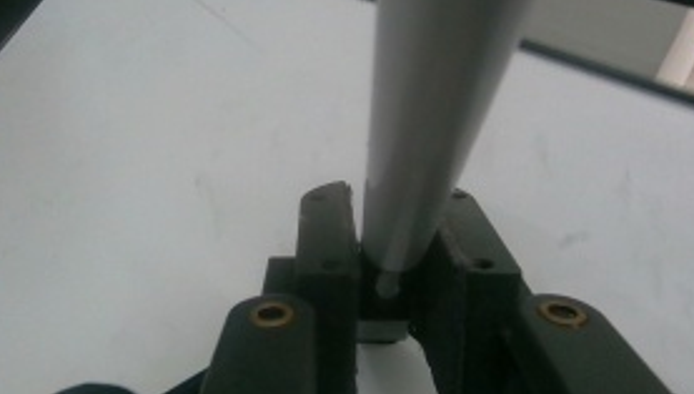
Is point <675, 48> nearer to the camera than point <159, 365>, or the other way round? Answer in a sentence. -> Point <159, 365> is nearer the lens.
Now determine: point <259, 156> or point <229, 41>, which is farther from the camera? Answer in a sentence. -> It's point <229, 41>.
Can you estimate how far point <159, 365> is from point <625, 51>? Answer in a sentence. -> That's roughly 142.8 cm.
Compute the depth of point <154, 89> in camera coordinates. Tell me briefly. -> Maybe 17.5 cm.
